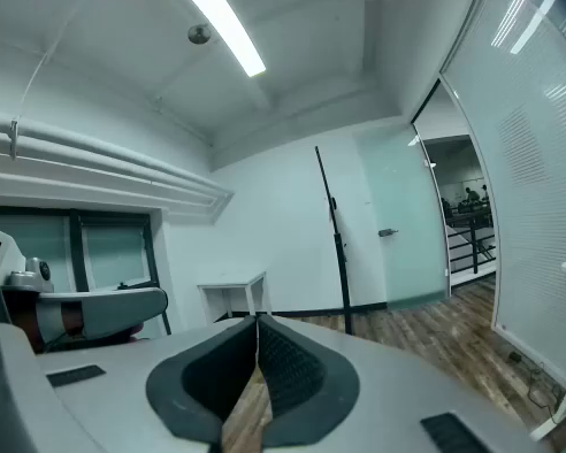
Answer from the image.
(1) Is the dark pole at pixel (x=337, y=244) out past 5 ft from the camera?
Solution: No.
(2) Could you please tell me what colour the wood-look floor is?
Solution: The floor is brown.
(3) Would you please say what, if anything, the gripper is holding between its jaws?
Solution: The gripper isn't holding anything.
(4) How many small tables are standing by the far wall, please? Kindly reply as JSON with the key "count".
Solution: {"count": 1}
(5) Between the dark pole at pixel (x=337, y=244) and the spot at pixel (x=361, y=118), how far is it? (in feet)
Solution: 7.2 ft.
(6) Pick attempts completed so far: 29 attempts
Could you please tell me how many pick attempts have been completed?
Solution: 29 attempts
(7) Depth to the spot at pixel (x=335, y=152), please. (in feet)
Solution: 7.4 ft.
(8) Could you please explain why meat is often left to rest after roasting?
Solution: Resting lets the meat hold on to more of its juices when it is cut.
